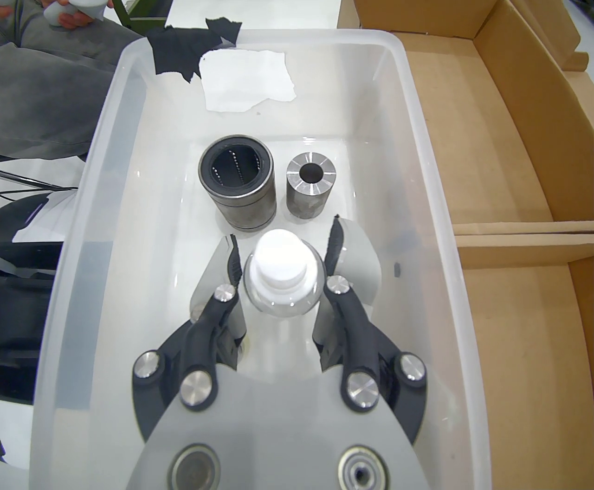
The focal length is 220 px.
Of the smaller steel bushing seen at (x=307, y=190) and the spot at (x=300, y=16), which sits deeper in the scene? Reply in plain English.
Comparing the spot at (x=300, y=16) and the smaller steel bushing seen at (x=307, y=190), the more distant object is the spot at (x=300, y=16).

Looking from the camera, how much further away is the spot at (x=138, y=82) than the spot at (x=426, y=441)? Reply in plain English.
Behind the spot at (x=426, y=441), at a greater camera distance, sits the spot at (x=138, y=82), by 1.8 inches.

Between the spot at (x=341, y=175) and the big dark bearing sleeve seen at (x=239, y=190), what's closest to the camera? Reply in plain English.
In the comparison between the spot at (x=341, y=175) and the big dark bearing sleeve seen at (x=239, y=190), the closer to the camera is the big dark bearing sleeve seen at (x=239, y=190).

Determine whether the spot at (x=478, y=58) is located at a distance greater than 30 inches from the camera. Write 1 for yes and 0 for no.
0

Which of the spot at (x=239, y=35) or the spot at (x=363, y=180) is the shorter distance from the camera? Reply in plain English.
In the comparison between the spot at (x=239, y=35) and the spot at (x=363, y=180), the closer to the camera is the spot at (x=239, y=35).

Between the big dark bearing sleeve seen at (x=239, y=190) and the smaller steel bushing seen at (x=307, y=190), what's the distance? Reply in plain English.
The distance separating the big dark bearing sleeve seen at (x=239, y=190) and the smaller steel bushing seen at (x=307, y=190) is roughly 2.0 inches.

